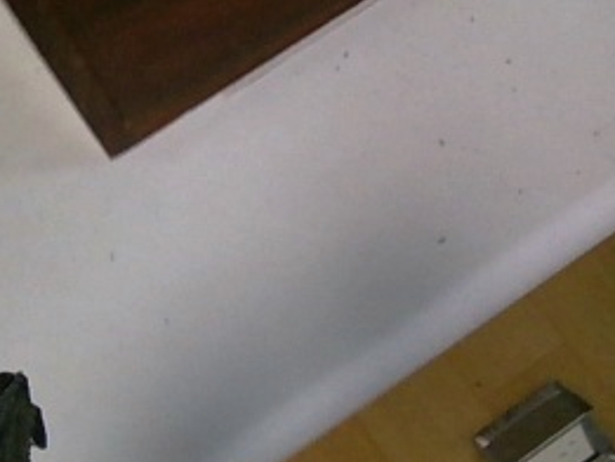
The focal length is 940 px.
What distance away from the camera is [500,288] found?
0.978 ft

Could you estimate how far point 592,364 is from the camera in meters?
1.056

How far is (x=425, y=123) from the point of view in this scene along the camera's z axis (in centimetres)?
32.9

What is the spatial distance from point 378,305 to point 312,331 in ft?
0.074

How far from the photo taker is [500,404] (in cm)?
105.3

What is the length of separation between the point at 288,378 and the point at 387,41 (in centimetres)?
13.5

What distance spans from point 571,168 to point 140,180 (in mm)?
150

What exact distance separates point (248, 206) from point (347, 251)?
0.040 m

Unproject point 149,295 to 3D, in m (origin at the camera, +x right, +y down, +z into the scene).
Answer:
(-0.053, 0.022, 0.315)

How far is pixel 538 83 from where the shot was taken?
33.0cm

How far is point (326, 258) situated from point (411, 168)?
0.143 ft

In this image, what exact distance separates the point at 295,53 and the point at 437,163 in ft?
0.244

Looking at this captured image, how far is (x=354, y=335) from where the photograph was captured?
29.5 cm

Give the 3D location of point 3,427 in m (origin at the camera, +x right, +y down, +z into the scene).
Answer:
(-0.030, 0.020, 0.093)

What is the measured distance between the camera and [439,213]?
31.1 centimetres

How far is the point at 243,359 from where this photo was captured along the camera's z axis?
0.978 ft

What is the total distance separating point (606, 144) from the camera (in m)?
0.313

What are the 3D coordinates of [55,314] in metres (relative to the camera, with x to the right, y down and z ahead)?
(-0.085, 0.028, 0.318)
